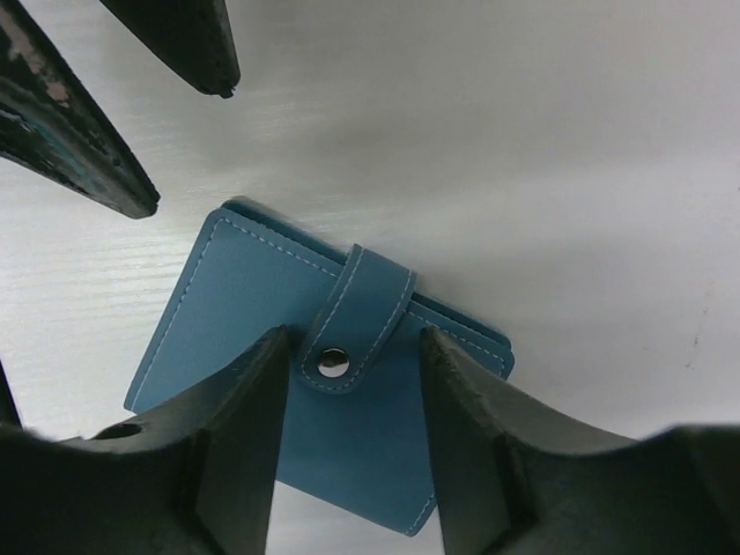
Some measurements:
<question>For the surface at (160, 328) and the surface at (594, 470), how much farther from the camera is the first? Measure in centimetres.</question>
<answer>roughly 10.9 cm</answer>
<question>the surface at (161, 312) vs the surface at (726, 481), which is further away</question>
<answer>the surface at (161, 312)</answer>
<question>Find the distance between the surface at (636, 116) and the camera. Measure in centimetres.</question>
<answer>roughly 15.4 cm</answer>
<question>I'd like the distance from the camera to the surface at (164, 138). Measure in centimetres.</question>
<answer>roughly 15.0 cm</answer>
